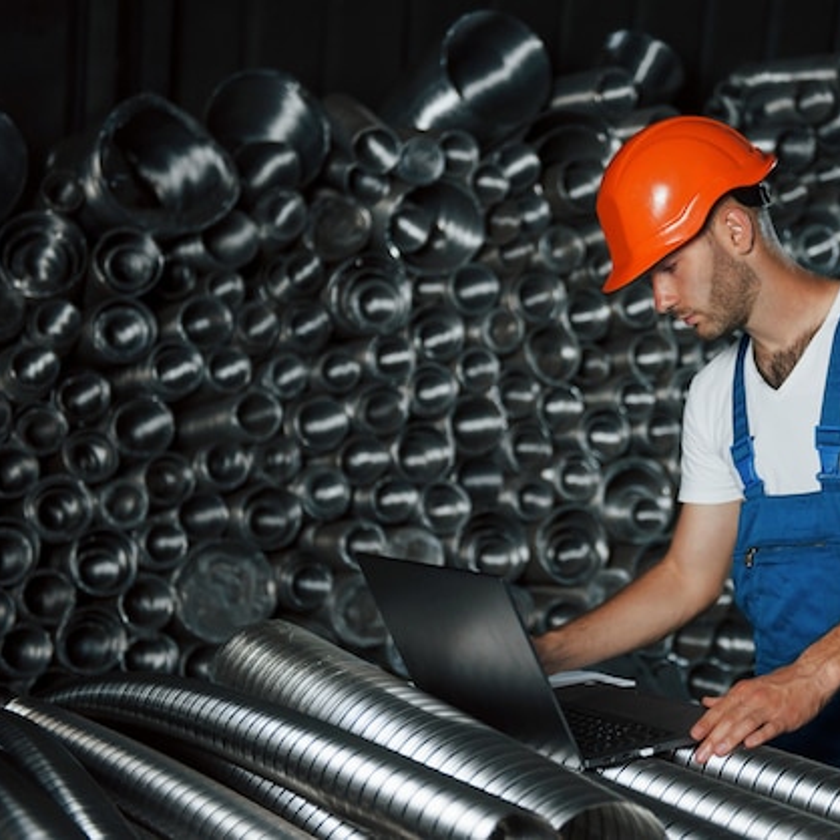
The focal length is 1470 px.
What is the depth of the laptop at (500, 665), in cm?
168.3
